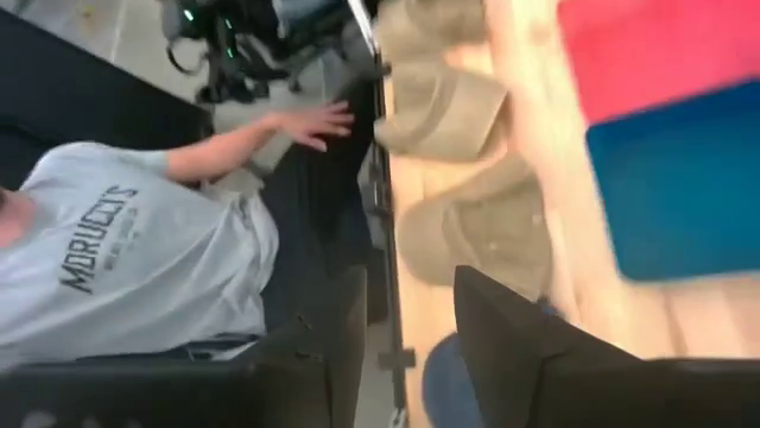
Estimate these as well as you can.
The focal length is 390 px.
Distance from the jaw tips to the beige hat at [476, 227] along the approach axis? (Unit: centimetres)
About 39.1 centimetres
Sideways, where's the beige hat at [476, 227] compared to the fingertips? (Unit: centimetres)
12.4 centimetres right
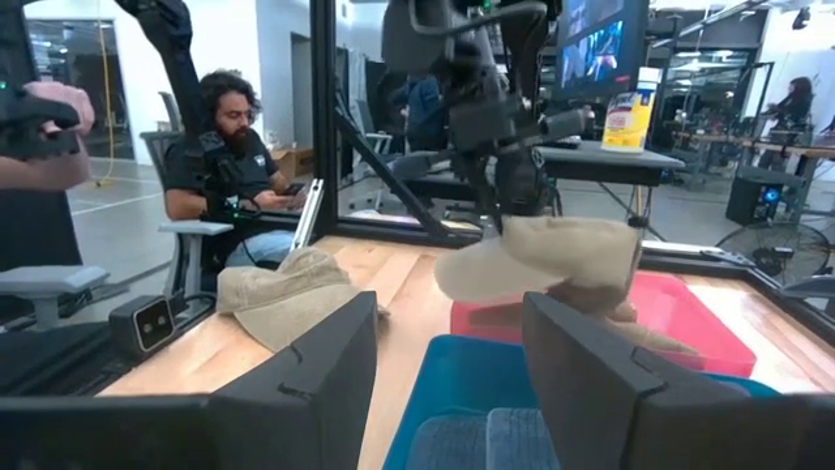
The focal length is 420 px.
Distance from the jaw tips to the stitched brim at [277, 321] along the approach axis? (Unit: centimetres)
About 30.7 centimetres
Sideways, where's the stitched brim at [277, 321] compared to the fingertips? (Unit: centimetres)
16.4 centimetres left
